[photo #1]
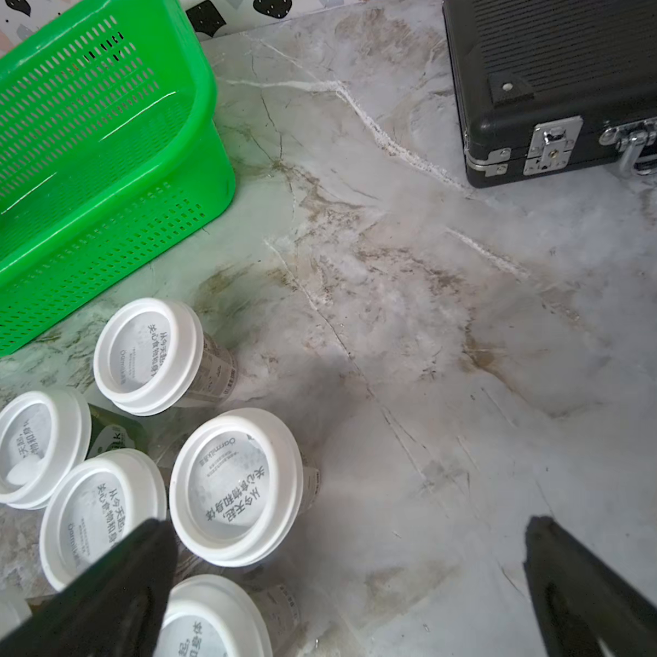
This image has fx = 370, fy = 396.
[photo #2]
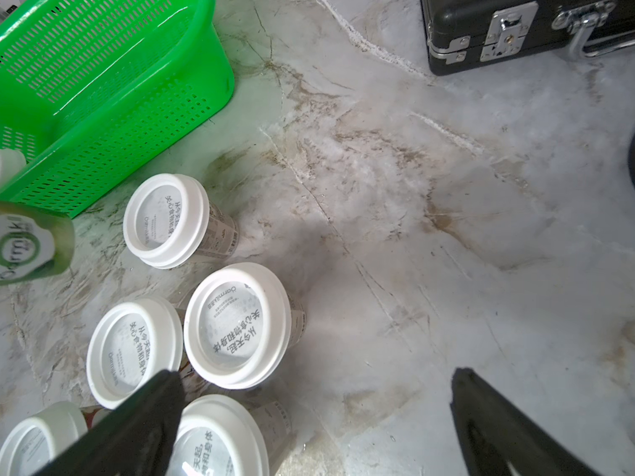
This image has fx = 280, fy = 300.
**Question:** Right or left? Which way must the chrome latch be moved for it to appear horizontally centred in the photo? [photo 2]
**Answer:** Left

